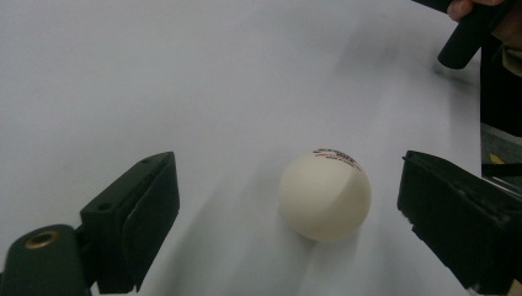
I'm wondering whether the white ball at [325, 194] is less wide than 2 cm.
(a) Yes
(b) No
(b) No
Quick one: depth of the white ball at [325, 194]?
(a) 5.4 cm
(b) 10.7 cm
(b) 10.7 cm
